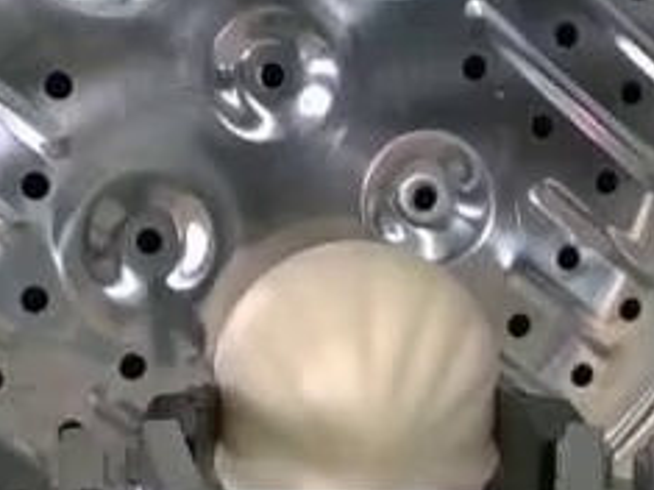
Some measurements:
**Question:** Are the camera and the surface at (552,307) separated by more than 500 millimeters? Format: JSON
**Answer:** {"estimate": false}

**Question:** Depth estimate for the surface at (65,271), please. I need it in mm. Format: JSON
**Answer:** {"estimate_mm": 224}

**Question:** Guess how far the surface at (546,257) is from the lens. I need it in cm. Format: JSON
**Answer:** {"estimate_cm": 24.7}

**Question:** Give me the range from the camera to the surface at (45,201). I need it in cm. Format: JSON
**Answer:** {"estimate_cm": 22.0}

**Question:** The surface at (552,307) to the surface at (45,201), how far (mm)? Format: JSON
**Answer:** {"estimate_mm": 134}

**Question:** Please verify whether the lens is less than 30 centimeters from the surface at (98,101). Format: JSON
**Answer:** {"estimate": true}

